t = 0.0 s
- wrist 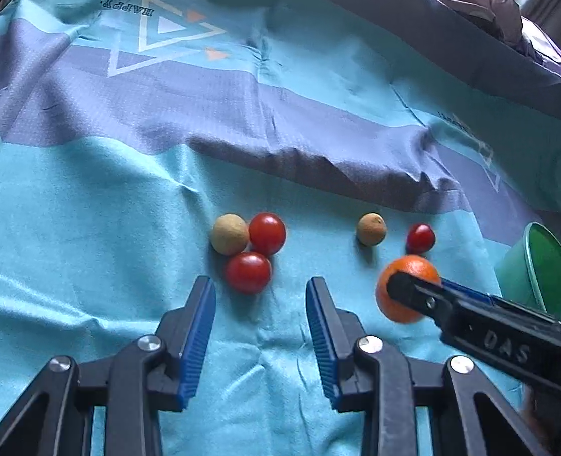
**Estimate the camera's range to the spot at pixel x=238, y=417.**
around 15.0 centimetres

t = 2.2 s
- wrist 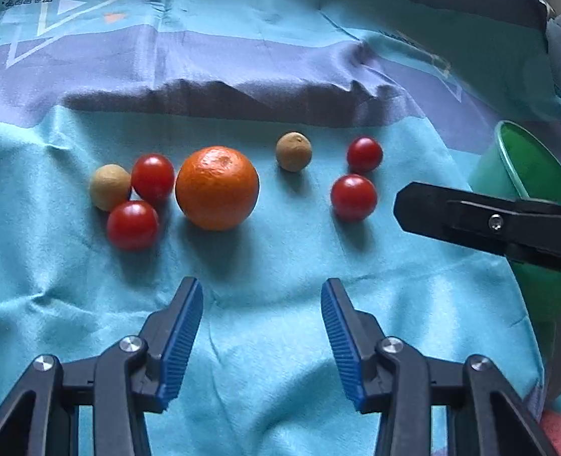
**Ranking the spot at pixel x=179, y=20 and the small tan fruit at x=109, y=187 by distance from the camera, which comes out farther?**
the spot at pixel x=179, y=20

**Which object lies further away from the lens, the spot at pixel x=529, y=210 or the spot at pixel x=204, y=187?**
the spot at pixel x=204, y=187

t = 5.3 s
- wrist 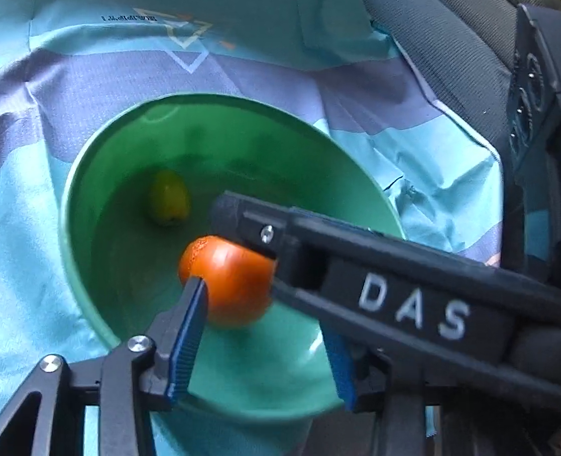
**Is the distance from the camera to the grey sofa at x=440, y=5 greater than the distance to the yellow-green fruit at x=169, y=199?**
yes

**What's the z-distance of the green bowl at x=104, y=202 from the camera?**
around 16.6 centimetres

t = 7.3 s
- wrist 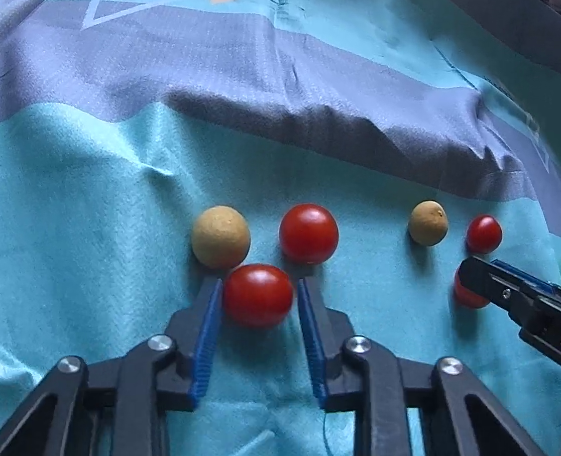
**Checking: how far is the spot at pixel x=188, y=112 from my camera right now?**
around 13.6 centimetres

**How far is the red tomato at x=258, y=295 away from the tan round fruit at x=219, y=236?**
around 2.8 centimetres

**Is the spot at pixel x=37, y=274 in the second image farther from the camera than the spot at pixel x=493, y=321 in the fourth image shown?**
no

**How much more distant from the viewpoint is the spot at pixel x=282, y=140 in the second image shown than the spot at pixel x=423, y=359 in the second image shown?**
around 13.1 centimetres

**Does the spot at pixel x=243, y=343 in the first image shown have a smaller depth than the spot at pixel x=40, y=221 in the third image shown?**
no

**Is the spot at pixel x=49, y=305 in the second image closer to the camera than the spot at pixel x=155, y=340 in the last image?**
no

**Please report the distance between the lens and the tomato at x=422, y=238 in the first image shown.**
around 26.7 centimetres

